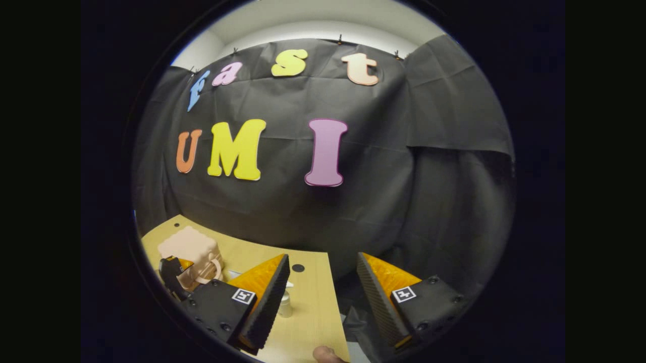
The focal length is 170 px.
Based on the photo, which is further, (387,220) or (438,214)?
(387,220)

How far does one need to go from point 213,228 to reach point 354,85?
1174mm

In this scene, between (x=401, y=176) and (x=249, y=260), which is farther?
(x=401, y=176)

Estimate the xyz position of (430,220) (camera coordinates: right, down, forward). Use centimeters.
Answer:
(47.3, 17.8, 58.3)

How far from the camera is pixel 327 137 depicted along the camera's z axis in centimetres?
64.2

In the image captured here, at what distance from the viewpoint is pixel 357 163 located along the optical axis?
2.263 ft

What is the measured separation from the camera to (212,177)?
685mm

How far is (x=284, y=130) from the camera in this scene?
0.65m

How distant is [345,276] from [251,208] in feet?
2.24

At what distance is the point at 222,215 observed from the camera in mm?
708

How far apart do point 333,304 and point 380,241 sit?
462 millimetres

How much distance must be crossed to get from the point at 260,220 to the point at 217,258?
0.31 meters

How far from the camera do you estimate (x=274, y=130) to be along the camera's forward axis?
652 millimetres

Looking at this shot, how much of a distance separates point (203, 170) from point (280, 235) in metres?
0.59

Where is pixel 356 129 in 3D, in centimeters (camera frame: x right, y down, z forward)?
(14.1, -27.7, 65.8)

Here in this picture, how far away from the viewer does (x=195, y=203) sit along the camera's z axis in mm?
724

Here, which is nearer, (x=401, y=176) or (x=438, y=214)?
(x=438, y=214)

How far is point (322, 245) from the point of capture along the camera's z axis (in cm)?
74.9

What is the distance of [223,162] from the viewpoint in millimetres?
666

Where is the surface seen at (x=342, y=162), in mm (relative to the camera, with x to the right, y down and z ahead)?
(77, -108, 669)

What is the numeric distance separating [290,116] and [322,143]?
21.2 centimetres
